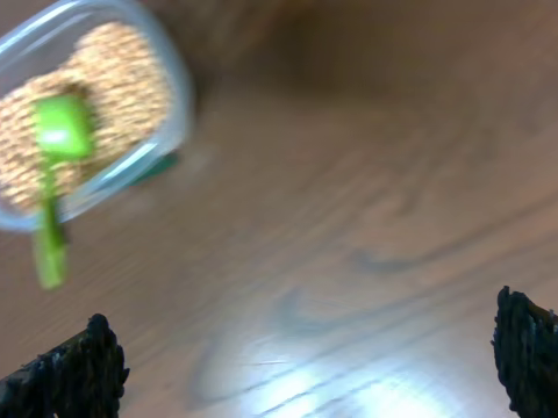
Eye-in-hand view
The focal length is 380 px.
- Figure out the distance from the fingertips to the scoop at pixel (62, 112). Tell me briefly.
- That's about 23.5 centimetres.
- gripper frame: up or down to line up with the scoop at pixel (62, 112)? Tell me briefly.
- It's up in the gripper's frame.
